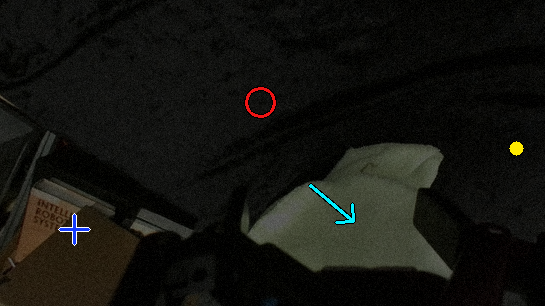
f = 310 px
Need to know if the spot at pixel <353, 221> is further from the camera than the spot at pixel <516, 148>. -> no
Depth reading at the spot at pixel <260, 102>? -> 10.5 in
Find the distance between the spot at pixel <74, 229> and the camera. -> 26.0 in
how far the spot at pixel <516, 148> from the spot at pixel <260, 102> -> 8.6 in
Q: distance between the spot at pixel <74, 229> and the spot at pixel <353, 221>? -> 25.9 in
